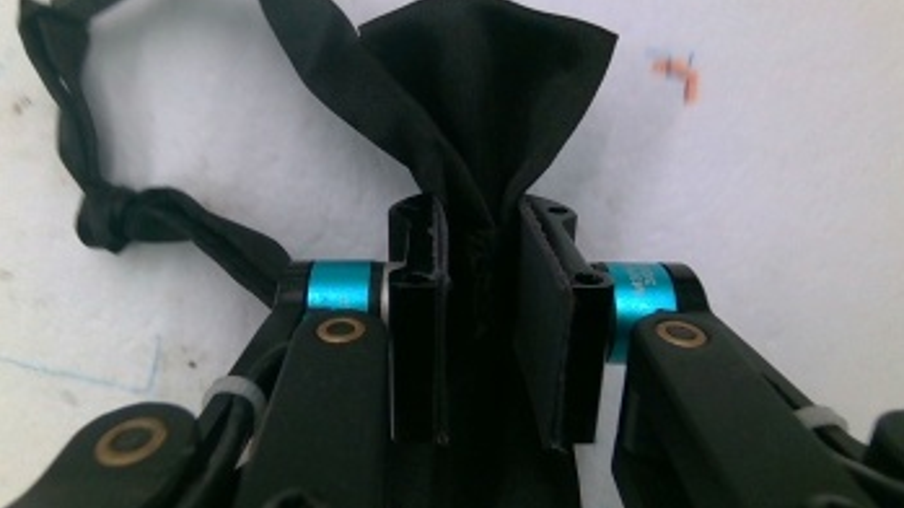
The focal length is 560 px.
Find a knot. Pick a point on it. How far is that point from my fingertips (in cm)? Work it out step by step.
Where the fingertips would meet: pixel (470, 252), depth ≈ 11.4 cm
Knot: pixel (99, 224), depth ≈ 12.8 cm
Forward = object depth - fingertip depth = 12.8 - 11.4 = 1.4 cm
Right of the fingertips ≈ -8.4 cm
Down from the fingertips ≈ -0.5 cm
Straight-line distance = √(forward² + right² + down²) = √(1.4² + (-8.4)² + (-0.5)²) = 8.5 cm
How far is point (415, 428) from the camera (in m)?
0.08
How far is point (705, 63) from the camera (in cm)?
11.7
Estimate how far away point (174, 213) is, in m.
0.12
